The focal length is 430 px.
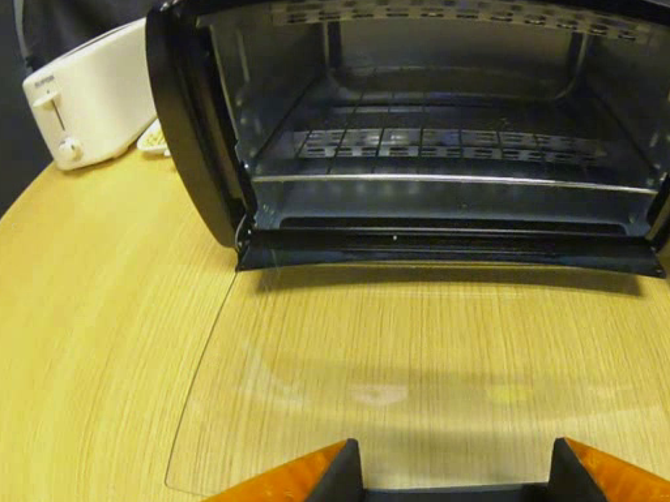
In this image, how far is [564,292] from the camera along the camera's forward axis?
0.715 feet

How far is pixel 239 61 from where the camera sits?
8.13 inches

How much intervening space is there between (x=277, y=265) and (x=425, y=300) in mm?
91

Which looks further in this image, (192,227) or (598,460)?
(192,227)

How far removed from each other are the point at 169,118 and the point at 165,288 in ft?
0.442

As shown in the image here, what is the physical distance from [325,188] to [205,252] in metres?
0.110

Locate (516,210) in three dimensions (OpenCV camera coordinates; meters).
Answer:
(0.104, -0.029, 0.226)

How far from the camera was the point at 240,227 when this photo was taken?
0.257 meters

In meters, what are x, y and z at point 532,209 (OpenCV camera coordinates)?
(0.113, -0.030, 0.223)

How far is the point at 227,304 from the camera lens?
25.9cm

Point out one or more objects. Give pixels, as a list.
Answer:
- table (67, 368)
- white toaster (86, 106)
- electric oven (472, 119)

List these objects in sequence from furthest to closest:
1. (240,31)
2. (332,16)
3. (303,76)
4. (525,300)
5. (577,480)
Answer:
(303,76), (525,300), (240,31), (332,16), (577,480)

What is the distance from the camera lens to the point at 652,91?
0.170 m

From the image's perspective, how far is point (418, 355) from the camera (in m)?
0.209

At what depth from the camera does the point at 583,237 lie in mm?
208

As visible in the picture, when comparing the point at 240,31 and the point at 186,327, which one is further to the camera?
the point at 186,327

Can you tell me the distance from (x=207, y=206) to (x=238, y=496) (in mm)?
186

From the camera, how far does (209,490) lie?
172 mm
